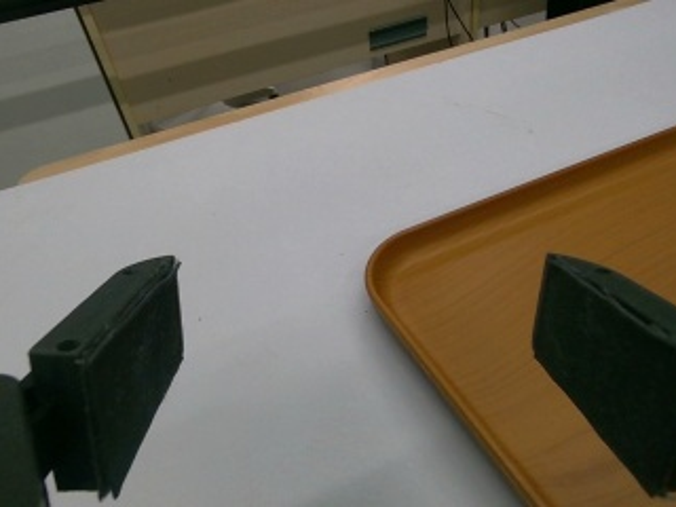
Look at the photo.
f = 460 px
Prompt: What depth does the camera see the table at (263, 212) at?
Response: About 267 millimetres

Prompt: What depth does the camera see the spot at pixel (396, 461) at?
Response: About 141 millimetres

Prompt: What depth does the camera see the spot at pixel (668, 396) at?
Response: About 70 millimetres

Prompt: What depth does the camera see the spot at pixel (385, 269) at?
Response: About 203 millimetres

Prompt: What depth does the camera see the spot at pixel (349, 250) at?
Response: About 229 millimetres

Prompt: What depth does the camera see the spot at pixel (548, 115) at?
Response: About 319 millimetres

